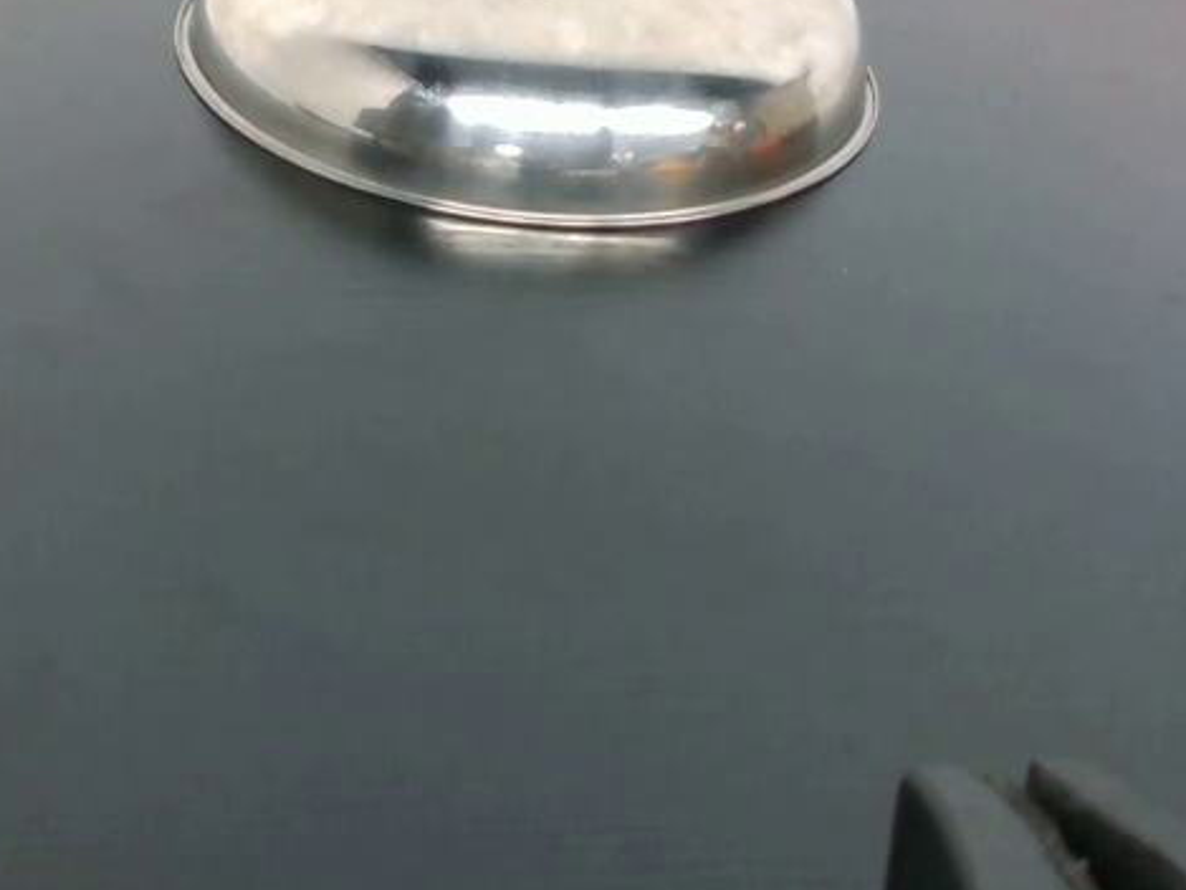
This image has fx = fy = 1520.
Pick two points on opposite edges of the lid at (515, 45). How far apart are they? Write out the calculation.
Actual size ≈ 19.9 cm
Opposite edges: (180, 45), (861, 45)
Size in the image = 861 - 180 = 681 px
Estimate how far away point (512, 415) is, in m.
0.328
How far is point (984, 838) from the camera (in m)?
0.097
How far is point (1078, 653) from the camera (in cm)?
28.3
